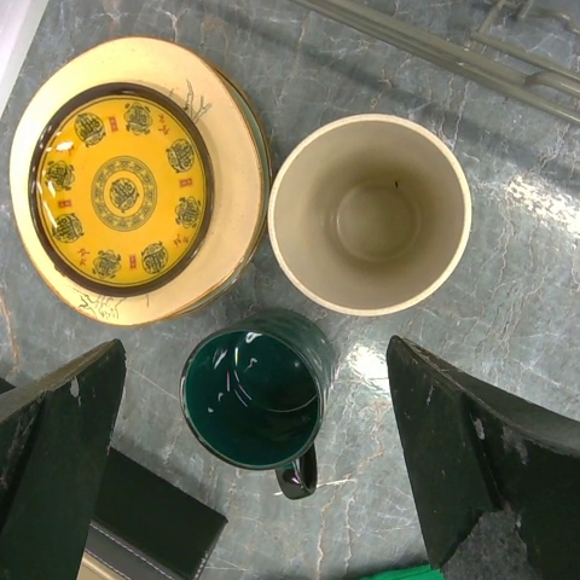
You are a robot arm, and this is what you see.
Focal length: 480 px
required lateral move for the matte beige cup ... right
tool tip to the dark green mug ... 21.8 centimetres
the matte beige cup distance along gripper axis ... 16.8 centimetres
